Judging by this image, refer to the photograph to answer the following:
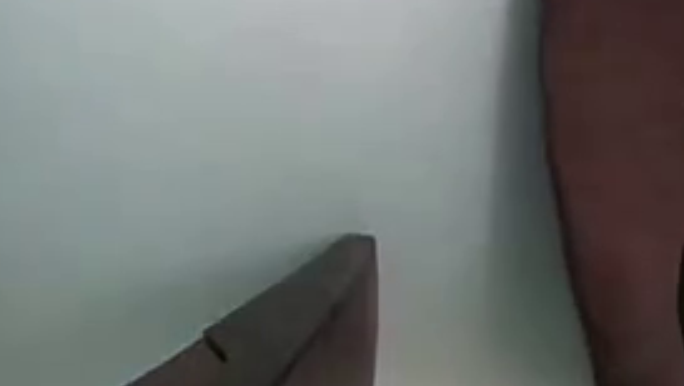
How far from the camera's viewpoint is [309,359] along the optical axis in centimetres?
7.6

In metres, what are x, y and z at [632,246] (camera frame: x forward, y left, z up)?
(0.130, -0.048, -0.009)

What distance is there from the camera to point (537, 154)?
0.412 feet

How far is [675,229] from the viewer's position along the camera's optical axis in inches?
5.28

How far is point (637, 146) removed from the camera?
0.128 m

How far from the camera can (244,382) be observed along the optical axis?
6.9 cm

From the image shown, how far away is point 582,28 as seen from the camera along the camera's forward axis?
0.122 meters

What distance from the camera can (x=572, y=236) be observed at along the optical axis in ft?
0.411

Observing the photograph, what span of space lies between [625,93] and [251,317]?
75 mm

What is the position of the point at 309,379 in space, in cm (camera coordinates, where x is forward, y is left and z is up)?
(7.6, 0.3, -1.7)

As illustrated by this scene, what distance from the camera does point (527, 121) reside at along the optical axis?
12.3 cm

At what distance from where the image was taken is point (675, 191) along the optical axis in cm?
13.4

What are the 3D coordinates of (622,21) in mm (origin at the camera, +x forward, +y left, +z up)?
(124, -45, 27)
